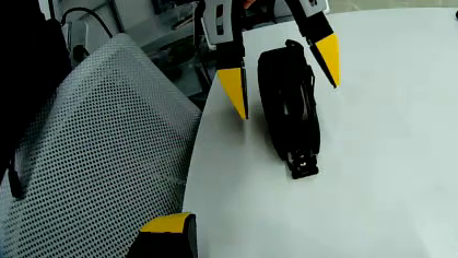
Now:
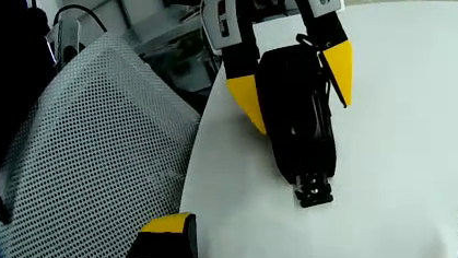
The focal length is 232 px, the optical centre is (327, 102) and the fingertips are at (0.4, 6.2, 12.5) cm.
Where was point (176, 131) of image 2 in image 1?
[180, 127]
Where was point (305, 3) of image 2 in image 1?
[297, 5]
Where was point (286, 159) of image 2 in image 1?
[280, 138]
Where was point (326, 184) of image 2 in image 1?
[313, 158]
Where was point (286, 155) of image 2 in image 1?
[280, 135]
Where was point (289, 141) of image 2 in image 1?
[282, 121]
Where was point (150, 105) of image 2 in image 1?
[158, 101]
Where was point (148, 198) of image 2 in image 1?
[152, 195]
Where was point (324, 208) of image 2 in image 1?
[312, 182]
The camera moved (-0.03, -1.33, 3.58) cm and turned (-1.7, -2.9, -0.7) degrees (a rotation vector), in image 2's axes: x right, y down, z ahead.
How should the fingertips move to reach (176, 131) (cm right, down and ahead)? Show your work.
Same point in image 1: (180, 127)
Lens distortion: large, but it mostly cancels out here
Without the rotation = (180, 127) rotated by (1.7, 2.9, 0.7) degrees = (196, 118)
Shift in x = 196 - 176 = 20 px
Pixels from centre = 196 - 327 = -131 px
Depth = (focal length * move right - pixels from centre * move ahead) / shift = (232 * (-0.03) - (-131) * 3.58) / 20 = (-6.96 - (-468.98)) / 20 = 462.02 / 20 = 23.1 cm
Right of the camera ~ -18.0 cm
Down from the camera ~ 3.4 cm
Offset = (right, down, depth) - fingertips = (-18.0, 3.4, 23.1) - (0.4, 6.2, 12.5) = (-18.4, -2.8, 10.6) cm
Would closing now pinch that exact spot? no
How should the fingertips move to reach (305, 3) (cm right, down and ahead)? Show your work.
Same point in image 1: (297, 5)
Lens distortion: small
Without the rotation = (297, 5) rotated by (1.7, 2.9, 0.7) degrees = (310, -3)
Shift in y = -3 - 3 = -6 px, too small to triangulate
Estimated depth ~ 14.9 cm
Right of the camera ~ -1.5 cm
Down from the camera ~ -6.8 cm
Offset = (right, down, depth) - fingertips = (-1.5, -6.8, 14.9) - (0.4, 6.2, 12.5) = (-1.9, -13.0, 2.4) cm
Would closing now pinch that exact spot? no
